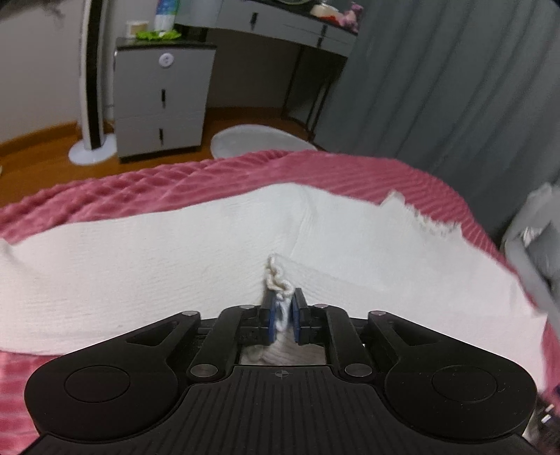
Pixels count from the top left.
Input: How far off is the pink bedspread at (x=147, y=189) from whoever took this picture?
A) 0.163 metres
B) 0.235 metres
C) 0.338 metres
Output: B)
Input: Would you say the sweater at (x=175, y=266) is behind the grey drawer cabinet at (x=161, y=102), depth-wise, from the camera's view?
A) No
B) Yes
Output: A)
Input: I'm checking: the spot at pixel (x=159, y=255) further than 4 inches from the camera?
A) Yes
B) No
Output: A)
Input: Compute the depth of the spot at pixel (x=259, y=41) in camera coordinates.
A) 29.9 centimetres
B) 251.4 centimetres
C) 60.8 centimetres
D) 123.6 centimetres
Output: D)
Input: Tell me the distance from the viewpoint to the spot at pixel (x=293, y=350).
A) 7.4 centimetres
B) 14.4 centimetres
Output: B)
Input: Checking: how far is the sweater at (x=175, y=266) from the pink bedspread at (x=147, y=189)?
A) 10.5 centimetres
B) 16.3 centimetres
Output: A)
